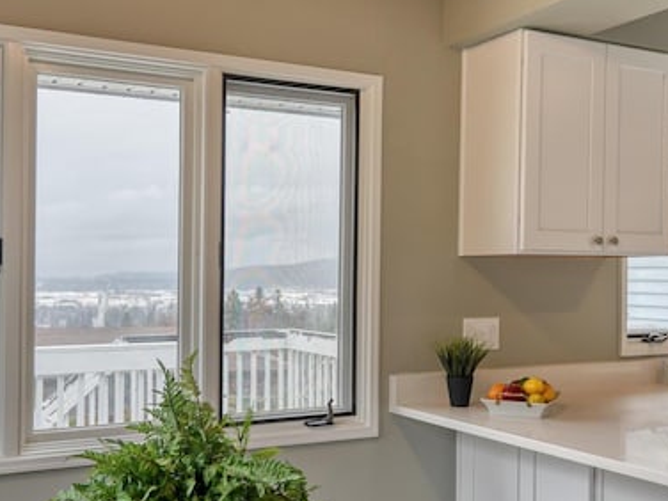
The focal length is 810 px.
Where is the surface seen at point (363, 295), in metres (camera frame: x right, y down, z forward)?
(0.10, 0.16, 2.86)

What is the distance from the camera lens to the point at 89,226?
96.7 inches

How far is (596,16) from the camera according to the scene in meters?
2.71

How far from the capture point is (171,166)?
2.58 m

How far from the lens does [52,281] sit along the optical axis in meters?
2.38

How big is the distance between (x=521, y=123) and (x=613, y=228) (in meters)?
0.54

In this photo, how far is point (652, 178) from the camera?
10.0ft

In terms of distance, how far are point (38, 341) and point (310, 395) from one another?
958mm

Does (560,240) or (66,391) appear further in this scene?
(560,240)

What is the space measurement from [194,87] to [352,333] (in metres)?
1.01

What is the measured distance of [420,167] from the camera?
9.84 ft

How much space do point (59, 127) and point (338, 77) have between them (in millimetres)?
963

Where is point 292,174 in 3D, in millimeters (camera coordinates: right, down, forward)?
(-148, -262, 2822)

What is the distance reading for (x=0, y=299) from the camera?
2255mm

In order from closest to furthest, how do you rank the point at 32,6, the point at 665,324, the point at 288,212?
the point at 32,6 < the point at 288,212 < the point at 665,324

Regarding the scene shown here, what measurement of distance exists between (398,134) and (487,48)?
0.44 m

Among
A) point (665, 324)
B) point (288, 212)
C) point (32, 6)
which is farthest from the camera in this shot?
point (665, 324)

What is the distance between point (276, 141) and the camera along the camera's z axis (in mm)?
2795

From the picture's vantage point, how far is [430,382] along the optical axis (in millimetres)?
2974

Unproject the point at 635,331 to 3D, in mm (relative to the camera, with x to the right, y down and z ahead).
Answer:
(1311, 356, 3602)

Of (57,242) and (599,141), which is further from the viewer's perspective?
(599,141)

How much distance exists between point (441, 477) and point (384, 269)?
2.66 ft

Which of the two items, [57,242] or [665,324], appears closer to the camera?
[57,242]
